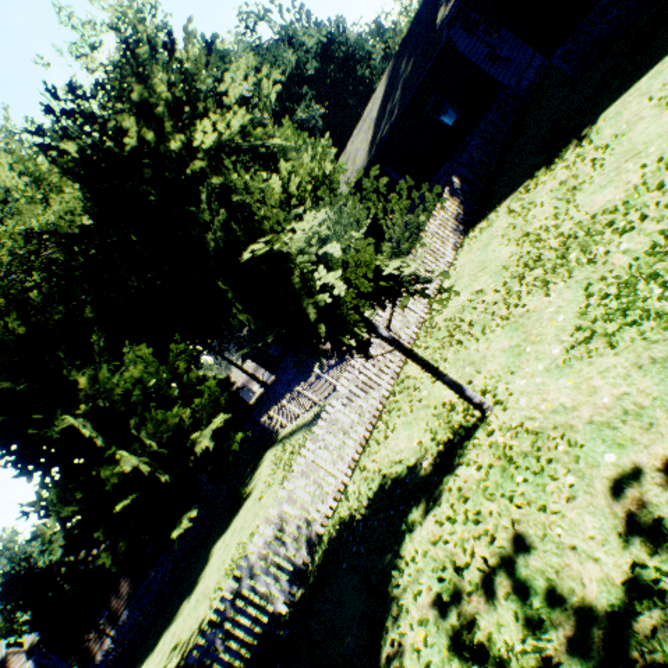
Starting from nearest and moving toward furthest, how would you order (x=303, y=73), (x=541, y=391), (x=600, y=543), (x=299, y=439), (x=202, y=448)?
(x=600, y=543)
(x=541, y=391)
(x=299, y=439)
(x=202, y=448)
(x=303, y=73)

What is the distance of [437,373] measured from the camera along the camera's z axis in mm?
6564

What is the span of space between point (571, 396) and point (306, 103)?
3251 centimetres

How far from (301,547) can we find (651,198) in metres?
9.46

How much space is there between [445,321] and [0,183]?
1957cm

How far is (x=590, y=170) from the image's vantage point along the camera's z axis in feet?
28.1

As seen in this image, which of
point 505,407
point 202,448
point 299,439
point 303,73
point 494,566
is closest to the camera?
point 494,566

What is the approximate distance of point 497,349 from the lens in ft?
25.2

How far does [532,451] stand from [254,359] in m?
45.7

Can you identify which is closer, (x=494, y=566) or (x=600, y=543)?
(x=600, y=543)

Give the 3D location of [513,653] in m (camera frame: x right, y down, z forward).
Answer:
(1.64, 2.90, 4.33)

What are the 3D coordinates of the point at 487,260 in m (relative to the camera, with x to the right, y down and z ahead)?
(3.78, -1.85, 10.97)

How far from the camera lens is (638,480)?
4222 mm

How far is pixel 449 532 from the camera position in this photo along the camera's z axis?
5.74 metres

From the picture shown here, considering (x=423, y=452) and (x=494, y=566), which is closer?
(x=494, y=566)

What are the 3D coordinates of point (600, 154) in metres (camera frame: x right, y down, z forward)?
(5.24, -3.56, 8.63)

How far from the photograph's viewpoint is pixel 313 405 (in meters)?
19.3

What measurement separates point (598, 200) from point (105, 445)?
21.9 metres

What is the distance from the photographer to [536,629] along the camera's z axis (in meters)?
4.28

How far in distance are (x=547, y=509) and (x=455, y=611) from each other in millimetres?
1611

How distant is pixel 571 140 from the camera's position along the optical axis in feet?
35.1

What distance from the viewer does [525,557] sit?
4.83 m

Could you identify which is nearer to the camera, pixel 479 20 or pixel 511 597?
pixel 511 597
